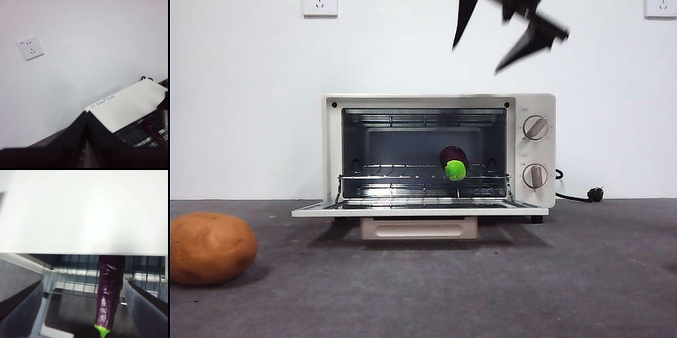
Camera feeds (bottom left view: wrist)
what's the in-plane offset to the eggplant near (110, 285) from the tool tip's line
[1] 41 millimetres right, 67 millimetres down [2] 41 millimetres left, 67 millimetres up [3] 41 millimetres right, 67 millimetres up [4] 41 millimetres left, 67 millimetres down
1
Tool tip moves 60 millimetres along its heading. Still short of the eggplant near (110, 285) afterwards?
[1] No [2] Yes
2
